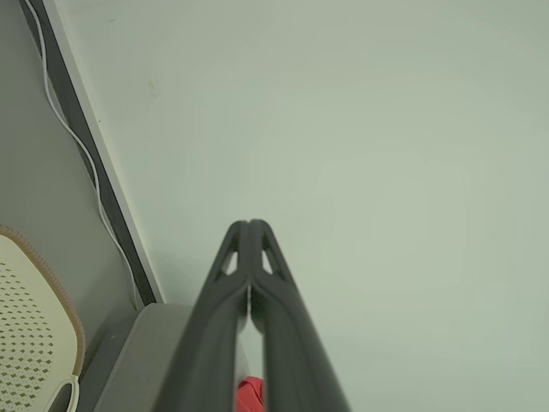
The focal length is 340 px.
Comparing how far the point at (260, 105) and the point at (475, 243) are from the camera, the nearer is the point at (260, 105).
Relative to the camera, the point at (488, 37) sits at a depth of 0.510 metres.
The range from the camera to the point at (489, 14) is 0.492 metres.
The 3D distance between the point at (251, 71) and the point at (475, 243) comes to 0.563 metres.
